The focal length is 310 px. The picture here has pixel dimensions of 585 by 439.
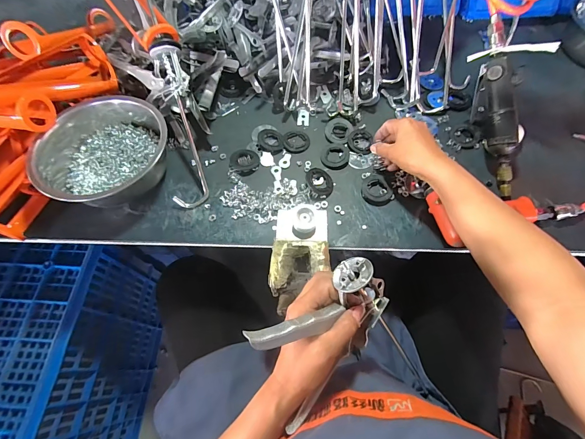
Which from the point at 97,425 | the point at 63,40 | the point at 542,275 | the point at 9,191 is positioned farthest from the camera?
the point at 97,425

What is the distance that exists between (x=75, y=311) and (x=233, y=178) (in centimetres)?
42.2

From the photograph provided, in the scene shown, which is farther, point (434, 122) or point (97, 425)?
point (97, 425)

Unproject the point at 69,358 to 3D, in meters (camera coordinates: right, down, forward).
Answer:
(-0.424, 0.263, 0.606)

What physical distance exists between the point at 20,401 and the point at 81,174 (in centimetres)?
41.1

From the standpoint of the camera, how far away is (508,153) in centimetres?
44.8

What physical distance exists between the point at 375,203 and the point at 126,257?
0.640 metres

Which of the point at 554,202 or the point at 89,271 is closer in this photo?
the point at 554,202

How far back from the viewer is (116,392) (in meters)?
0.772

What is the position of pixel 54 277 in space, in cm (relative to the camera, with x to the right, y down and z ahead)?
(-48.0, 11.6, 63.7)

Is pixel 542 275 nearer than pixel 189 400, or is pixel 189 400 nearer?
pixel 542 275

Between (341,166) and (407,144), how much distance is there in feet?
0.388

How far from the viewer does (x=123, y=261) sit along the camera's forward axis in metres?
0.774

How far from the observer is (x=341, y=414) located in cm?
29.4

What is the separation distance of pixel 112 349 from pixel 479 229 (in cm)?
81.6

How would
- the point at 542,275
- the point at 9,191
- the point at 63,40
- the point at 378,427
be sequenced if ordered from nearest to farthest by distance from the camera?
the point at 378,427, the point at 542,275, the point at 9,191, the point at 63,40

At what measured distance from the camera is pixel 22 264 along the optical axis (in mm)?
658

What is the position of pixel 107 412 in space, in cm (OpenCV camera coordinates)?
(-42.9, 44.7, 74.4)

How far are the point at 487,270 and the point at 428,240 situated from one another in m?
0.090

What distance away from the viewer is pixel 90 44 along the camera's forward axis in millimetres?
506

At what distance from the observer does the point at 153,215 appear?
18.64 inches

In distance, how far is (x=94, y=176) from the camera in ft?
1.596

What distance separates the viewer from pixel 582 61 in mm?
606
